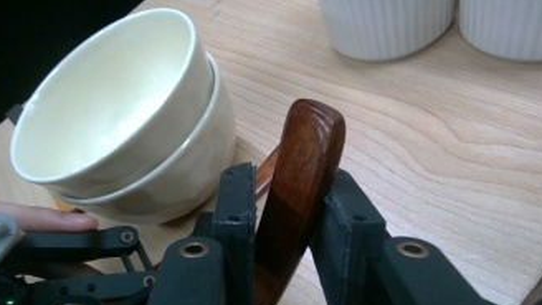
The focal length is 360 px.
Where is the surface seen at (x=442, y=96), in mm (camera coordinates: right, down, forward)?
(99, -32, 216)

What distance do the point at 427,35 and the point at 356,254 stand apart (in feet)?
0.66

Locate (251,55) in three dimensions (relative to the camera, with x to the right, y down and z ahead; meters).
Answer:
(-0.017, -0.084, 0.315)

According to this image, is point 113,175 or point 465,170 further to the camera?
point 465,170

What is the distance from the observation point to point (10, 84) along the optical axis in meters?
0.57

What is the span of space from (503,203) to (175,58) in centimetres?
19.4

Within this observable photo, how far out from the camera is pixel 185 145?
17.2 centimetres

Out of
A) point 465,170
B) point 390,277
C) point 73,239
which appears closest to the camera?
point 390,277

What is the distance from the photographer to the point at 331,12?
0.782ft

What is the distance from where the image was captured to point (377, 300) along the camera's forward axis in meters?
0.07

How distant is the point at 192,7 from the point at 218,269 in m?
0.42

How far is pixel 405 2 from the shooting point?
0.695ft

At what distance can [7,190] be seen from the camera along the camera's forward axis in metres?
0.33

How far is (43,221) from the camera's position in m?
0.14

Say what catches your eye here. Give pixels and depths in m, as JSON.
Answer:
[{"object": "dark wooden spoon", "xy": [299, 177], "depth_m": 0.086}, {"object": "stacked cream bowls", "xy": [123, 116], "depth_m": 0.242}]

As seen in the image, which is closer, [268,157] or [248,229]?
[248,229]

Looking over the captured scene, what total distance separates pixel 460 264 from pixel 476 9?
0.14m

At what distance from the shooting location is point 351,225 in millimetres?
74
